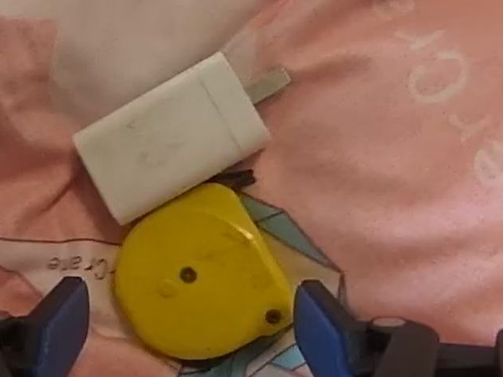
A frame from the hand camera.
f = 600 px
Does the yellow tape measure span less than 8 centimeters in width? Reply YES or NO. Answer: YES
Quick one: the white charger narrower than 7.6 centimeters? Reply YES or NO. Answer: YES
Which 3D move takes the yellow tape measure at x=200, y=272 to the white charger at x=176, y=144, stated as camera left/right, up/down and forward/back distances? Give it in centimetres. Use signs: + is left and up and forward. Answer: 0.7, 4.0, -0.2
